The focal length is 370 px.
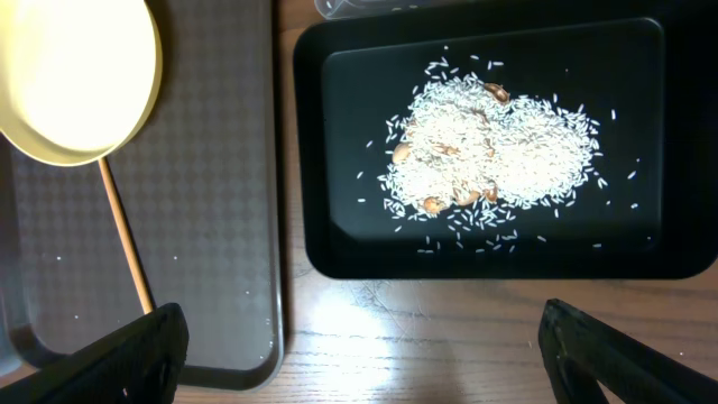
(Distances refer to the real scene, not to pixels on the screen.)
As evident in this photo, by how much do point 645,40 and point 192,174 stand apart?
36.8 cm

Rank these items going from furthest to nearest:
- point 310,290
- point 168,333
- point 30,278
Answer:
1. point 30,278
2. point 310,290
3. point 168,333

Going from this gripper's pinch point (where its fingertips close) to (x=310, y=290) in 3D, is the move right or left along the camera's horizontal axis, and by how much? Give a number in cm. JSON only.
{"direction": "left", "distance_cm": 4.0}

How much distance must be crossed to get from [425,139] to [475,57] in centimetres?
7.1

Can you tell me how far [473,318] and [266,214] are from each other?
0.639 feet

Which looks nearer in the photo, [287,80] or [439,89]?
[439,89]

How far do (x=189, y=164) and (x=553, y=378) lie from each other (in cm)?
31.9

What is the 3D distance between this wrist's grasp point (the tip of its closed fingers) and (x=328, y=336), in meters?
0.244

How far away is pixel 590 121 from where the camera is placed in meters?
0.264

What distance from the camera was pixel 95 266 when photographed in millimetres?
355

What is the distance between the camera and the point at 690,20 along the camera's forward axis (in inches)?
9.19

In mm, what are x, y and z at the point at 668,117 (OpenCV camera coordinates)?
(220, -58, 253)

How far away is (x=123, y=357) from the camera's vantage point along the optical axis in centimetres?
7.4

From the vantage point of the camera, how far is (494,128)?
27.4 cm

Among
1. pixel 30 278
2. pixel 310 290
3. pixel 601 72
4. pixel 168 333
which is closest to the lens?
pixel 168 333

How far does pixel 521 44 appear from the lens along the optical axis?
0.266m

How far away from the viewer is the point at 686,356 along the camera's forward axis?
0.272 m

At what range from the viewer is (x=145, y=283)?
0.347m

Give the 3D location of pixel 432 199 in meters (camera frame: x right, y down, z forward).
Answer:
(0.061, -0.001, 0.289)

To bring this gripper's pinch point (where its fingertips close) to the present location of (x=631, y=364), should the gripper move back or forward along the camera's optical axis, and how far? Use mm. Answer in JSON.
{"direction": "back", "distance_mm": 32}

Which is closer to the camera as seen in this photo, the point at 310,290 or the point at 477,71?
the point at 477,71

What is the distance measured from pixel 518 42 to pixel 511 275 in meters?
0.171

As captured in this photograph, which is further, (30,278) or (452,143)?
(30,278)

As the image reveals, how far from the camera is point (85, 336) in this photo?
36.6cm

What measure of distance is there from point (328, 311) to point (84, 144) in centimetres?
27.7

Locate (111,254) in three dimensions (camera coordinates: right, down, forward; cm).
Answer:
(-23.7, 5.2, 35.0)

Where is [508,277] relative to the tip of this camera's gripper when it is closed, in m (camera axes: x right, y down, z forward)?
(0.109, 0.020, 0.164)
